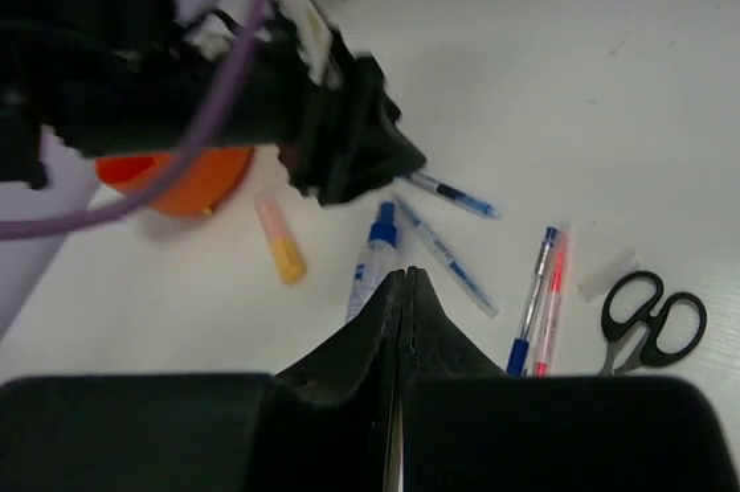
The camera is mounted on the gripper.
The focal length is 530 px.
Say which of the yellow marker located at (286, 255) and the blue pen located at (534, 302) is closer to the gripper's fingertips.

blue pen

